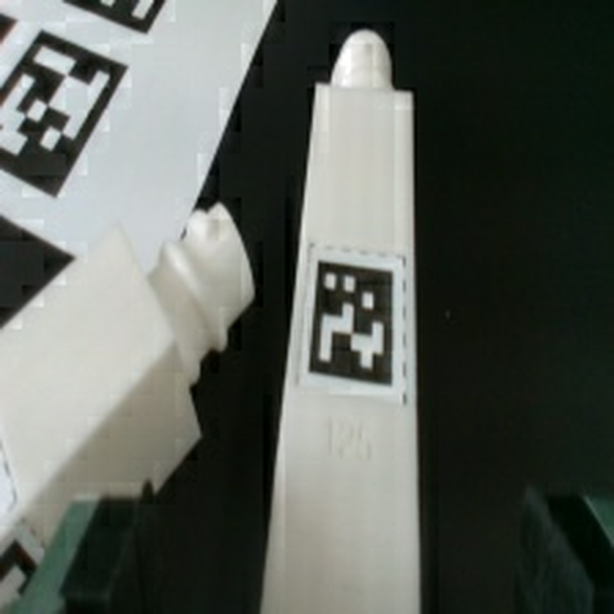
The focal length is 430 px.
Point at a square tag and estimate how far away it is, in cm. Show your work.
Location: (354, 305)
Edges: (306, 320), (405, 327)
Apparent span = sqrt((405 - 306)**2 + (327 - 320)**2) = 99 px
Actual span ~ 2.4 cm
Distance from the camera = focal length * actual span / apparent span = 430 * 2.4 / 99 = 10.4 cm
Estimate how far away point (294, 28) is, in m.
0.202
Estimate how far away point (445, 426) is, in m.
0.131
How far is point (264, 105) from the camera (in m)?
0.183
